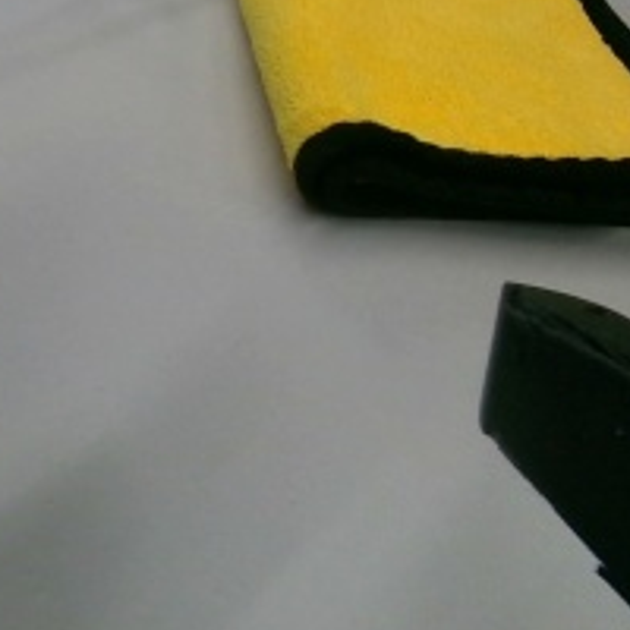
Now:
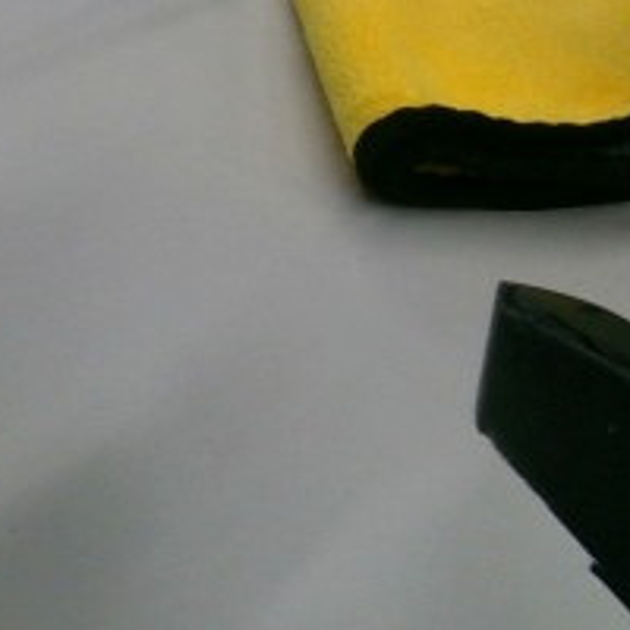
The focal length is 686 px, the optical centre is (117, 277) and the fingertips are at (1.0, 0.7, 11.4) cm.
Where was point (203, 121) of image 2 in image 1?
[151, 132]
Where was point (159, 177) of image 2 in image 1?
[108, 188]
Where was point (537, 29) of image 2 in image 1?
[474, 41]
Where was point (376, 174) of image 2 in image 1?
[316, 186]
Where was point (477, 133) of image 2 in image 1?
[412, 146]
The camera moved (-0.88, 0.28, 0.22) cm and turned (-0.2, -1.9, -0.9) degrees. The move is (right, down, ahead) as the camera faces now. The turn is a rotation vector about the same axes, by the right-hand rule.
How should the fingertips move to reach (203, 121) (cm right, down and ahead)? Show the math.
In image 1: (151, 132)
Lens distortion: small
With the camera's turn undone = (151, 132) rotated by (0.2, 1.9, 0.9) degrees = (176, 130)
Parallax in x = 176 − 203 = -27 px
Pixels from centre = 176 − 117 = 59 px
Depth = (focal length × move right − pixels from centre × move ahead) ÷ parallax = (686 × (-0.88) − 59 × 0.22) ÷ (-27) = (-603.68 − 12.98) ÷ (-27) = -616.66 ÷ (-27) = 22.8 cm
Right of the camera = (x − centre x) × depth ÷ focal length = (203 − 117) × 22.8 ÷ 686 = 2.9 cm
Down from the camera = (y − centre y) × depth ÷ focal length = (121 − 277) × 22.8 ÷ 686 = -5.2 cm
From the fingertips = (right, down, depth) − fingertips = (2.9, -5.2, 22.8) − (1.0, 0.7, 11.4) = (1.9, -5.9, 11.4) cm
Is that point where the fingertips would close? no
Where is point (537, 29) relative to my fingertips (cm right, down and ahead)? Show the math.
In image 1: (474, 41)
Lens distortion: small
With the camera's turn undone = (474, 41) rotated by (0.2, 1.9, 0.9) degrees = (508, 40)
Parallax in x = 508 − 537 = -29 px
Pixels from centre = 508 − 117 = 391 px
Depth = (focal length × move right − pixels from centre × move ahead) ÷ parallax = (686 × (-0.88) − 391 × 0.22) ÷ (-29) = (-603.68 − 86.02) ÷ (-29) = -689.7 ÷ (-29) = 23.8 cm
Right of the camera ≈ 14.7 cm
Down from the camera ≈ -8.7 cm
From the fingertips = (right, down, depth) − fingertips = (14.7, -8.7, 23.8) − (1.0, 0.7, 11.4) = (13.7, -9.4, 12.4) cm
Is that point where the fingertips would close? no
